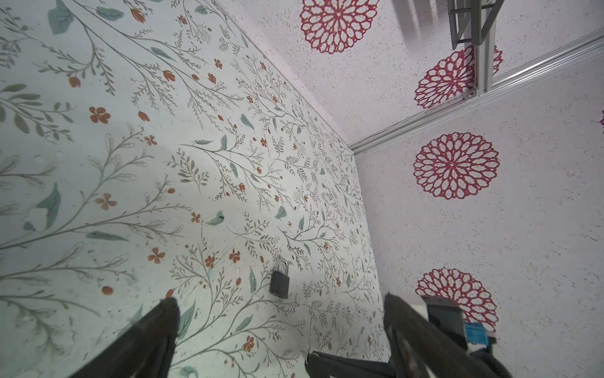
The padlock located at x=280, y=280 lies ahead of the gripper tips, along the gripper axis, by 6.1 inches.
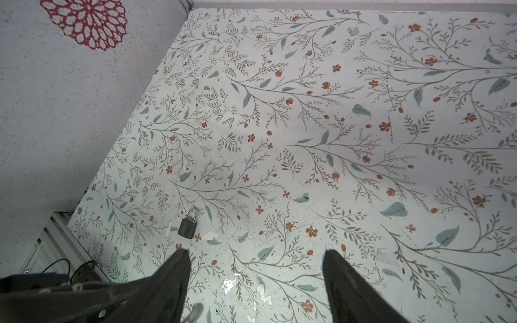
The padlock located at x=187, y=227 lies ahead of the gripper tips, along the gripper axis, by 7.7 inches.
